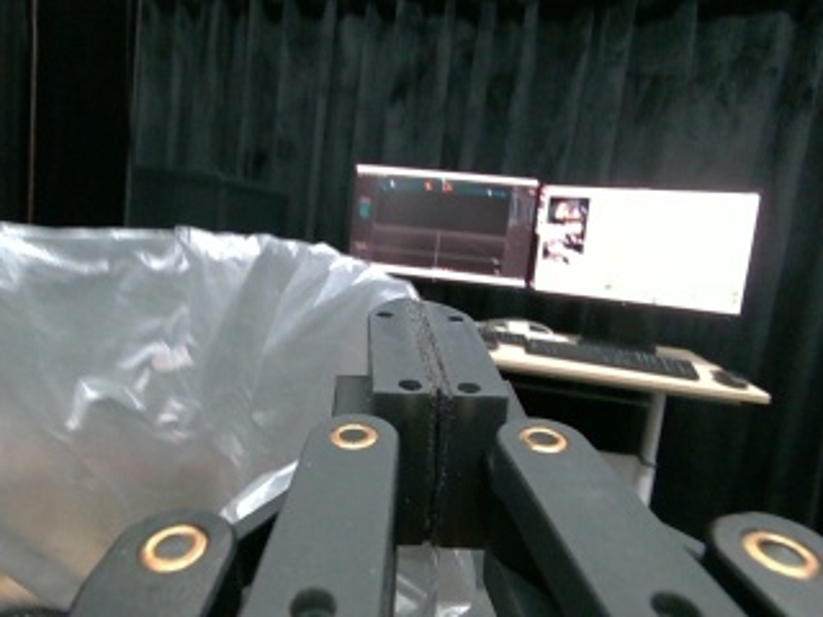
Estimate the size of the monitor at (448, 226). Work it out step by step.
True size ≈ 59.3 cm
Endpoints: (350, 218), (532, 233)
Size in pixels = √((532 - 350)² + (233 - 218)²) = 183 px
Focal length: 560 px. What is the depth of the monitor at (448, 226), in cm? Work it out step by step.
Distance = focal length · true size / size in pixels = 560 · 59.3 / 183 = 181.5 cm
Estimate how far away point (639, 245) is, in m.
1.651
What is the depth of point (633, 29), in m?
1.836
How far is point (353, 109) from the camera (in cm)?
209.2
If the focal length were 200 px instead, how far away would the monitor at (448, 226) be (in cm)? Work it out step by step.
Distance = focal length · true size / size in pixels = 200 · 59.3 / 183 = 64.8 cm
